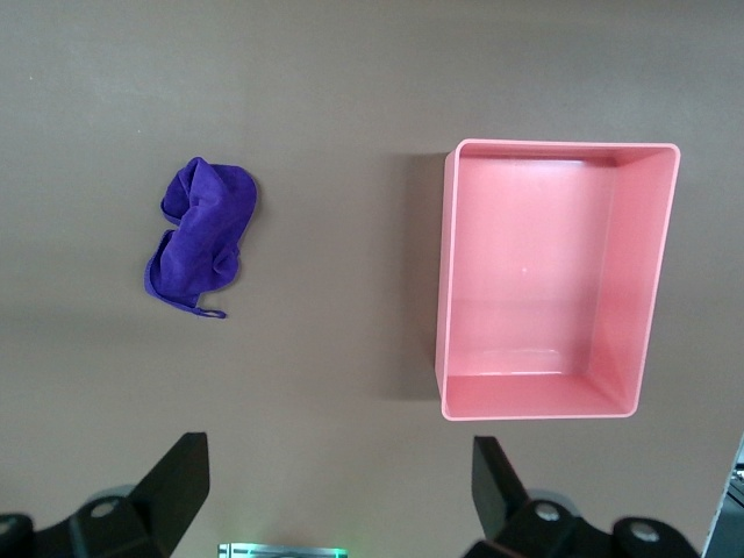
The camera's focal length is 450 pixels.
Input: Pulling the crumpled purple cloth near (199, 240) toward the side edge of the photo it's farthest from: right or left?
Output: Right
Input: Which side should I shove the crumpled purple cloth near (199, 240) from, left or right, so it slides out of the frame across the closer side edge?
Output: Right
